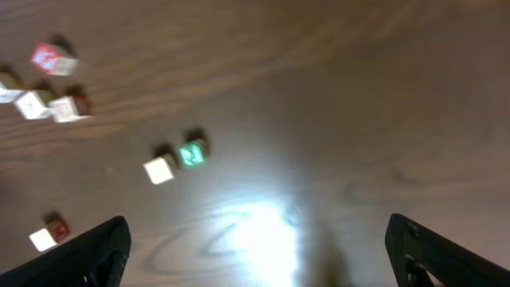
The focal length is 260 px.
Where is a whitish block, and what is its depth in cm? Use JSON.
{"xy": [159, 169], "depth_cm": 35.3}
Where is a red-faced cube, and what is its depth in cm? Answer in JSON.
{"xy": [52, 59], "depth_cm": 33.4}
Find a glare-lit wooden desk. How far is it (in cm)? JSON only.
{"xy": [359, 95], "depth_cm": 35.0}
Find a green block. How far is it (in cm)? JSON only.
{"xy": [193, 154], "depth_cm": 34.8}
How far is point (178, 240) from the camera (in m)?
0.40
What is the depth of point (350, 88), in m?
0.35
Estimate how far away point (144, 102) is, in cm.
37.0
